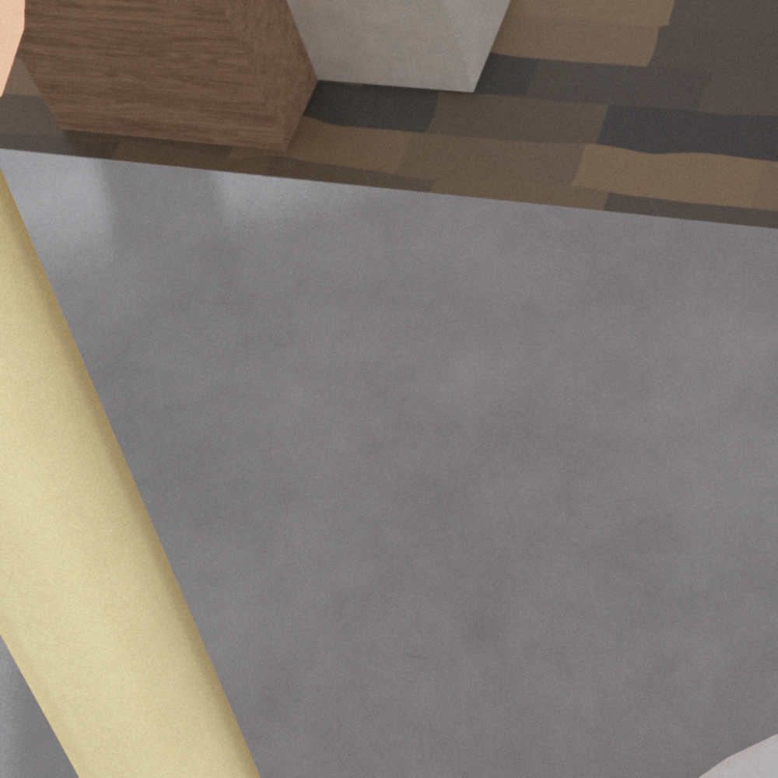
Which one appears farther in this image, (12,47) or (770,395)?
(770,395)

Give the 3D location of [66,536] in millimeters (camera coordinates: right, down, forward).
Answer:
(-65, 30, 399)

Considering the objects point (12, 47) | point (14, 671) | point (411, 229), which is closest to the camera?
point (12, 47)

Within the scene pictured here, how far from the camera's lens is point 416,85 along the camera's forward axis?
2.201 meters

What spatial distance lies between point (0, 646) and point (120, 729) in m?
0.398

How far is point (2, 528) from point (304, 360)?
0.487 m

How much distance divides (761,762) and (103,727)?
322 millimetres

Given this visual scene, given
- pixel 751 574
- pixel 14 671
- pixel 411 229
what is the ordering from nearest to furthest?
pixel 751 574, pixel 14 671, pixel 411 229

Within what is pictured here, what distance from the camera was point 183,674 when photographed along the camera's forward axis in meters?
0.449

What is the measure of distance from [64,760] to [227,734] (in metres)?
0.333

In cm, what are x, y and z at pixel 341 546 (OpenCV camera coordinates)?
(-1.9, 6.5, 81.4)

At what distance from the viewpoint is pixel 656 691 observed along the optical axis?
2.433 feet

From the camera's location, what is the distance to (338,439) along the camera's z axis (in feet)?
2.774

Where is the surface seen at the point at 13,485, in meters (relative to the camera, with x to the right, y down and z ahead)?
(-0.073, 0.019, 0.384)

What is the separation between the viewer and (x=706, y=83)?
2.105 meters

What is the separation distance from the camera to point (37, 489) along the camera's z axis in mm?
387

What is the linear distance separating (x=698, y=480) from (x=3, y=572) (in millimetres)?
435

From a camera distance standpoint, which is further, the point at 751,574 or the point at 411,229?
the point at 411,229

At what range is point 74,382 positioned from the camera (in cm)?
38.5

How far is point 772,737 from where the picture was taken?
0.698 meters

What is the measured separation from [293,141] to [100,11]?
0.260 metres

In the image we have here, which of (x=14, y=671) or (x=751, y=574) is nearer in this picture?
(x=751, y=574)

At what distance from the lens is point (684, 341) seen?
830 mm
